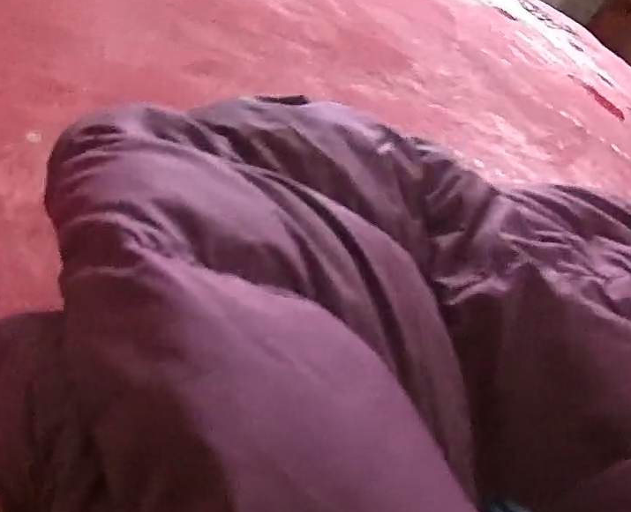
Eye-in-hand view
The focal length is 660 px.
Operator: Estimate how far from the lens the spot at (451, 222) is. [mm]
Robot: 169 millimeters or so.
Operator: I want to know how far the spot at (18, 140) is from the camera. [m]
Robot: 0.230 meters from the camera.
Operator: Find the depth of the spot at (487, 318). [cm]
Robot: Estimated at 14.9 centimeters.
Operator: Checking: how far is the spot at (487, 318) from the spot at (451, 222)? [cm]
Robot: Close to 3.1 centimeters.
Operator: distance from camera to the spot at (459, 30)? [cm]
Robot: The camera is 61.0 centimeters from the spot at (459, 30).
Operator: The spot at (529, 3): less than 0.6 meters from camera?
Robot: No.
